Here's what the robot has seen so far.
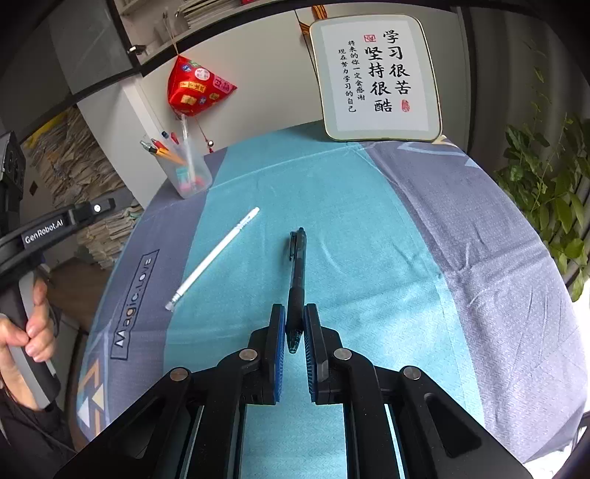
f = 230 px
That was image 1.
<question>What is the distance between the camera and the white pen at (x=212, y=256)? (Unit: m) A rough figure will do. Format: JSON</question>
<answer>{"estimate_m": 0.24}</answer>
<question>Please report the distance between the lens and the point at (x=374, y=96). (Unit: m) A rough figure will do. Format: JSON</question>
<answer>{"estimate_m": 0.28}</answer>
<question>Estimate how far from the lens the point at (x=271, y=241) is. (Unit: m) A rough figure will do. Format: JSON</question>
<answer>{"estimate_m": 0.23}</answer>
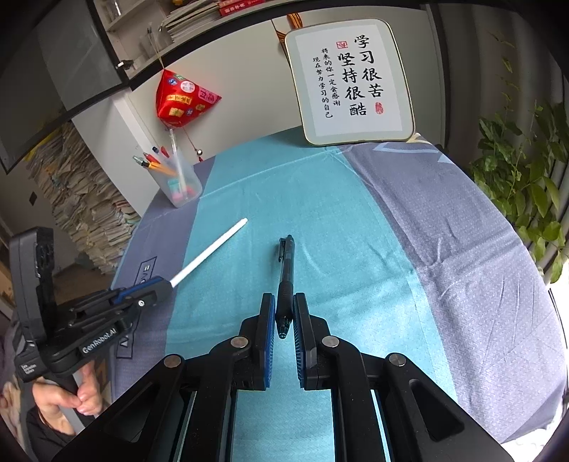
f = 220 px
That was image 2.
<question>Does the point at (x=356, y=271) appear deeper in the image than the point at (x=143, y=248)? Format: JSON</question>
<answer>{"estimate": false}</answer>
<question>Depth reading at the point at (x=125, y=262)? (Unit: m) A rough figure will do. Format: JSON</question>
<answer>{"estimate_m": 0.33}</answer>
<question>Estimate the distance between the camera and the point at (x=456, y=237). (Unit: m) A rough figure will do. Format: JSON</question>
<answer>{"estimate_m": 0.17}</answer>
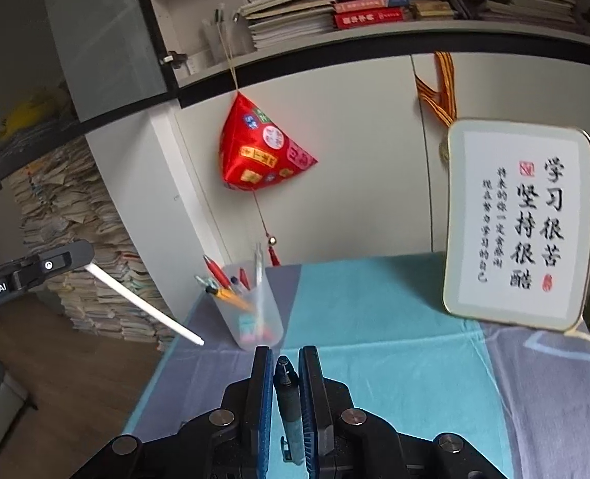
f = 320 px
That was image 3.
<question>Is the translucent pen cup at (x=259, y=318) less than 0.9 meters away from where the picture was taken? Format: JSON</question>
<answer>{"estimate": true}</answer>
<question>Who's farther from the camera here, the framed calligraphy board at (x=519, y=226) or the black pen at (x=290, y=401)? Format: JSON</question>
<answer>{"estimate": "framed calligraphy board"}</answer>
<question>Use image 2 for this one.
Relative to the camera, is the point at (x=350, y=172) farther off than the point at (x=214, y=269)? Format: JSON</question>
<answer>{"estimate": true}</answer>
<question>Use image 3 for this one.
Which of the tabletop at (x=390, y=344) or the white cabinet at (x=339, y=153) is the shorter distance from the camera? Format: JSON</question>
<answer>{"estimate": "tabletop"}</answer>
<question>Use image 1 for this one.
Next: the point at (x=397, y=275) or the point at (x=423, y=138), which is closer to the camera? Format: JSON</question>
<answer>{"estimate": "point at (x=397, y=275)"}</answer>
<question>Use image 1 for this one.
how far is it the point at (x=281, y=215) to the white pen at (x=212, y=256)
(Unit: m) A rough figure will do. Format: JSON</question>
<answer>{"estimate_m": 0.09}</answer>
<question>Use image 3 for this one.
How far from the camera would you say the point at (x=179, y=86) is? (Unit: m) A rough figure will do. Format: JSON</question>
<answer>{"estimate_m": 0.64}</answer>
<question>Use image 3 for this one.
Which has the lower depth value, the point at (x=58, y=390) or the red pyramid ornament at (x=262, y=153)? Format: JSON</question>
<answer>{"estimate": "red pyramid ornament at (x=262, y=153)"}</answer>
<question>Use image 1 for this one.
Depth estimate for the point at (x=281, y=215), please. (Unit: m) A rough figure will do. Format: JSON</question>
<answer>{"estimate_m": 0.26}</answer>
